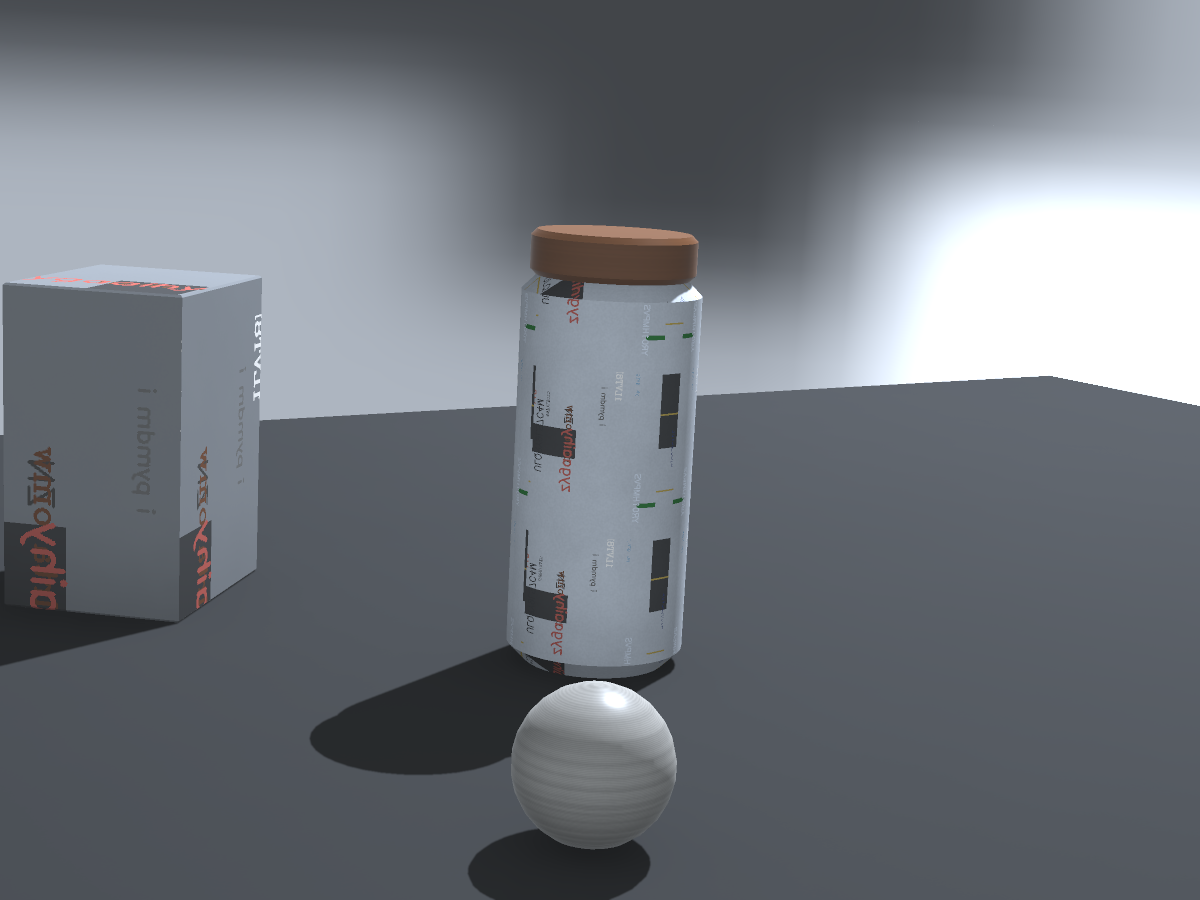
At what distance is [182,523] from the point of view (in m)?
0.672

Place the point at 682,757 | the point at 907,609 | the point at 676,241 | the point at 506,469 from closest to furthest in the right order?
the point at 682,757 < the point at 676,241 < the point at 907,609 < the point at 506,469

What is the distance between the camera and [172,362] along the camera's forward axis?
2.164 feet

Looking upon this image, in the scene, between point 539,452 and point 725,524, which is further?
point 725,524

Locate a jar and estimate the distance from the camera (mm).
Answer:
(603, 449), 618 mm

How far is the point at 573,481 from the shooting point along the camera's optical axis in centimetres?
62.1

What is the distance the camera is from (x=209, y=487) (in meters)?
0.695

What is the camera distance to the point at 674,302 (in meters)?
0.617

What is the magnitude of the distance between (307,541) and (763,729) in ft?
0.905

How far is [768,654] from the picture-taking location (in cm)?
67.6

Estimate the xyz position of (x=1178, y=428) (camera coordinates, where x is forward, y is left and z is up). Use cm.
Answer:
(121.7, -36.7, 1.4)

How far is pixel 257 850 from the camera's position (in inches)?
19.01

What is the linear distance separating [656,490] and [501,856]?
0.562 ft

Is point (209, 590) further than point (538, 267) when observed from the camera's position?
Yes

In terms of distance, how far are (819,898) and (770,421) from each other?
70.4cm

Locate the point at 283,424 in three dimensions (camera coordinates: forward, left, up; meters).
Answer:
(1.069, 0.176, 0.014)

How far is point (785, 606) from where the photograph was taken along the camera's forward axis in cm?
74.1

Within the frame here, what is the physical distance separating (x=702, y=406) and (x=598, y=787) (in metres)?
0.743
